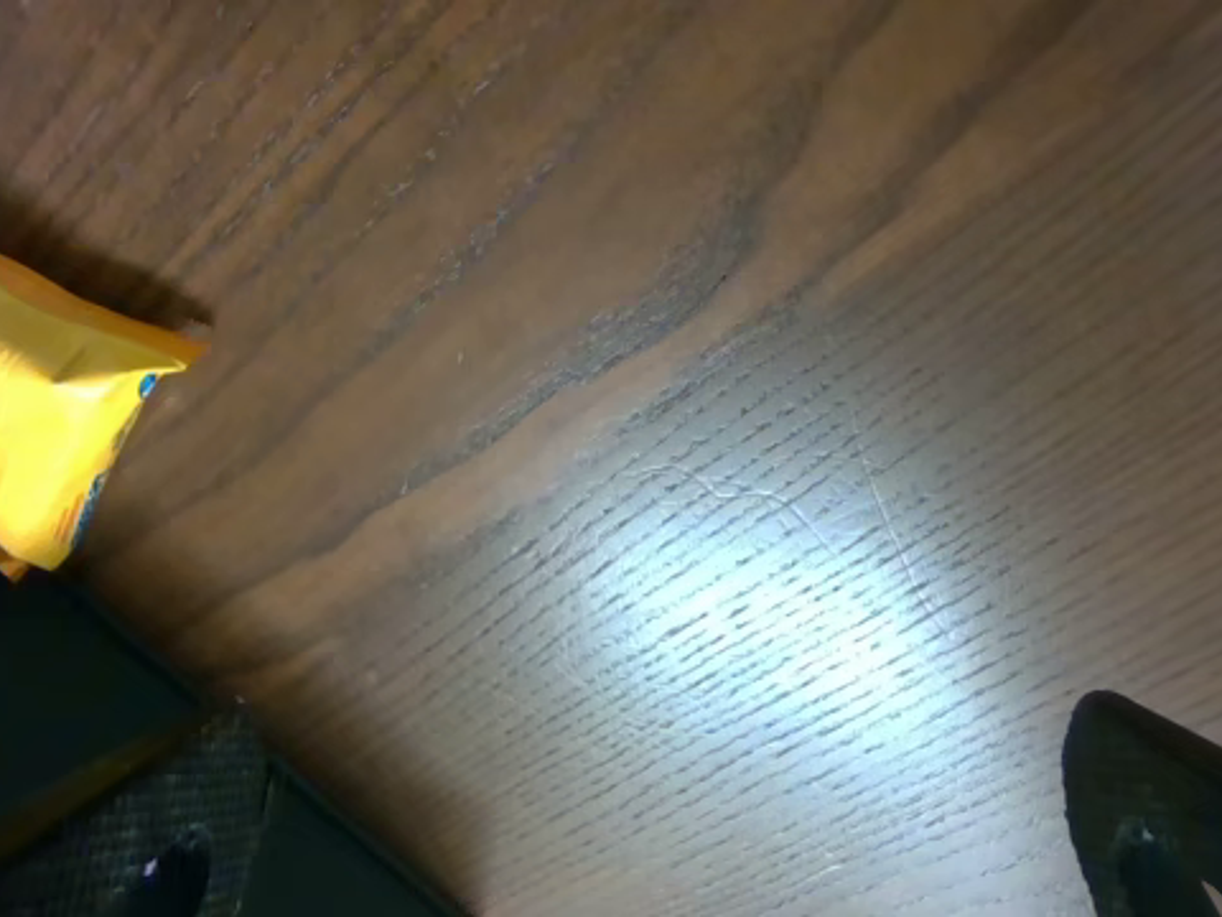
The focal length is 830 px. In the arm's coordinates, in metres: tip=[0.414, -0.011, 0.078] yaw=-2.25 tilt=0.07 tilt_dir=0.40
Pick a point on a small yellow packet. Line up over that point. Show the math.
Small yellow packet: at (1, 373)
Going straight down, the gripper lands at: (681, 456)
Error right in the image ≈ -0.125 m
Error up in the image ≈ 0.025 m
Image right, in the arm's axes = (cos(yaw), sin(yaw)) = (cos(-2.25), sin(-2.25)) = (-0.628, -0.778)
Image up, in the arm's axes = (-sin(yaw), cos(yaw)) = (0.778, -0.628)
Move = error right · image right + error up · image up = -0.125 · (-0.628, -0.778) + 0.025 · (0.778, -0.628) = (0.098, 0.082) m
Target = tip + move = (0.414, -0.011) + (0.098, 0.082) = (0.512, 0.071) m
Distance to move = √(0.098² + 0.082²) = 0.128 m
Lined up before moving (within 0.02 m)? 0.128 ≥ 0.02, so no
